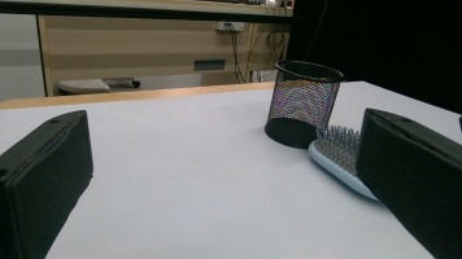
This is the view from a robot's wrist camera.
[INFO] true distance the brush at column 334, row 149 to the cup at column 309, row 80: 9 cm
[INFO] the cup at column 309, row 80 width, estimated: 7 cm
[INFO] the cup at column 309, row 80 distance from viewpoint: 33 cm
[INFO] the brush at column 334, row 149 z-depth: 33 cm
